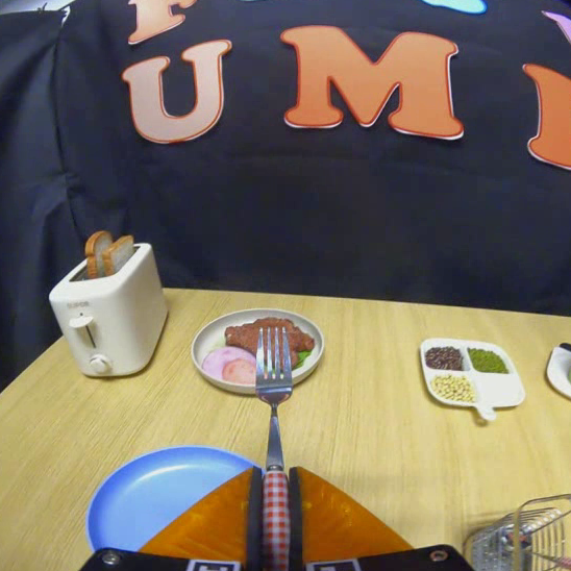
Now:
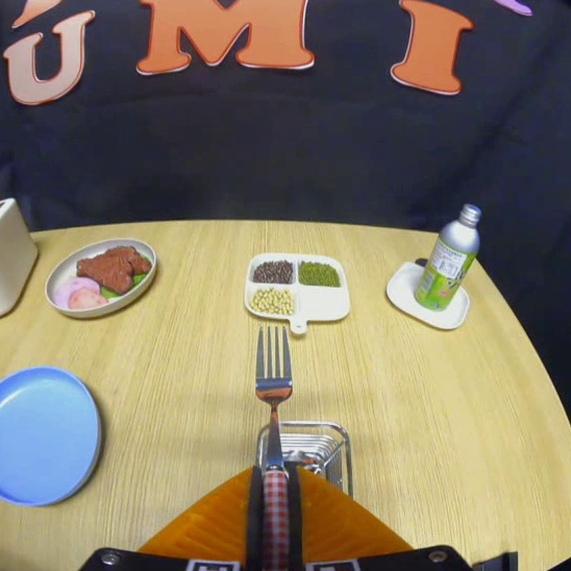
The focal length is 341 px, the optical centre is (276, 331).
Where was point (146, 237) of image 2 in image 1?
[297, 310]
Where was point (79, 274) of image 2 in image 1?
[230, 343]
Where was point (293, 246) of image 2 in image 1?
[452, 331]
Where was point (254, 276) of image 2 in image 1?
[428, 362]
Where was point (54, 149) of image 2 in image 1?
[185, 201]
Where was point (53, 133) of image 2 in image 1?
[181, 179]
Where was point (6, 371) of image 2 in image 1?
[142, 441]
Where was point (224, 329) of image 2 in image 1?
[410, 416]
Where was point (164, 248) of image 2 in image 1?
[321, 325]
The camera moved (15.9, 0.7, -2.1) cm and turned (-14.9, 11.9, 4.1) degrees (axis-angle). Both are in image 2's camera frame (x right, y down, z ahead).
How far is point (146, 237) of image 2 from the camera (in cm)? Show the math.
Same point in image 1: (297, 310)
Lens distortion: too large to triangulate
Estimated depth ≈ 65.1 cm
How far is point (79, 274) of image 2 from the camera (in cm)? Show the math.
Same point in image 1: (230, 343)
Lens distortion: too large to triangulate
Estimated depth ≈ 52.3 cm
